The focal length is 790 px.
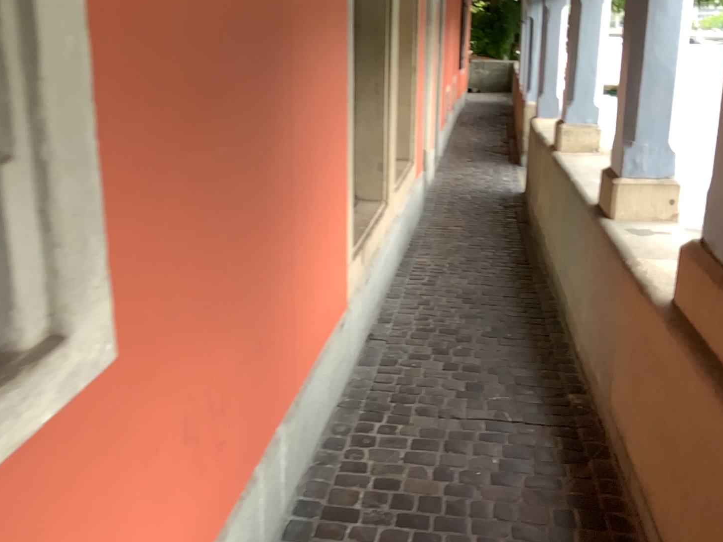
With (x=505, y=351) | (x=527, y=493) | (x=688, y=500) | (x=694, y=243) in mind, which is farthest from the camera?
(x=505, y=351)

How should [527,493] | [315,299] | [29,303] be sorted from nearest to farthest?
[29,303], [527,493], [315,299]

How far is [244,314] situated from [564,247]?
265 centimetres

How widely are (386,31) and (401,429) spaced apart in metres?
2.67

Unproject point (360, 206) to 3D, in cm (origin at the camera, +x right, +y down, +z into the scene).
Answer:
(-1, -35, 428)

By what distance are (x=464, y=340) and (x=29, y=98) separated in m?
3.14

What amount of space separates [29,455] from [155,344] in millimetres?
409

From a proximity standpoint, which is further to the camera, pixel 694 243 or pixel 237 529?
pixel 694 243

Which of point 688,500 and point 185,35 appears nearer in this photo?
point 185,35

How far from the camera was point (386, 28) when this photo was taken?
4735mm

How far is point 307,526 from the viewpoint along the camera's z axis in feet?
7.92

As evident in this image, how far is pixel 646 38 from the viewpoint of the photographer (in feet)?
10.3

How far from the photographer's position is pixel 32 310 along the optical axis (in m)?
1.11

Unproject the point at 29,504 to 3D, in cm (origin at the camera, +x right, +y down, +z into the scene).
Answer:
(-45, 32, 108)

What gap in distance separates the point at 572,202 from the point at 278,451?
2552 millimetres

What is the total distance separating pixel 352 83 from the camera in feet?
12.8

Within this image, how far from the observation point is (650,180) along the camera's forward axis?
127 inches

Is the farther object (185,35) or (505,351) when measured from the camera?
(505,351)

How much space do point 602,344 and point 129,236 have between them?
2.25m

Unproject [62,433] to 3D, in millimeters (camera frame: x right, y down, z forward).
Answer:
(-436, 237, 1161)

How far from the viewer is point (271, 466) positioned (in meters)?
2.28

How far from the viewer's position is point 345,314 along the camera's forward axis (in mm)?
3471

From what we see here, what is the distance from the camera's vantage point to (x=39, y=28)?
107 cm
